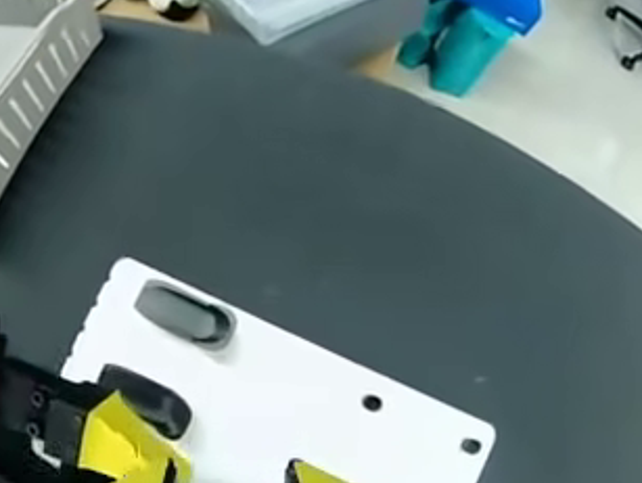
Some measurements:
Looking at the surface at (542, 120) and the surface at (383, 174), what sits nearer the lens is the surface at (383, 174).
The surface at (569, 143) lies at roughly 53.7 inches from the camera.
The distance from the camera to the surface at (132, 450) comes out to 4.3 inches.
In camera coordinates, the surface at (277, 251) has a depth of 12.3 inches.
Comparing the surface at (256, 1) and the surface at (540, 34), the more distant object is the surface at (540, 34).
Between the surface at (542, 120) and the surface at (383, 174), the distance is 52.6 inches.
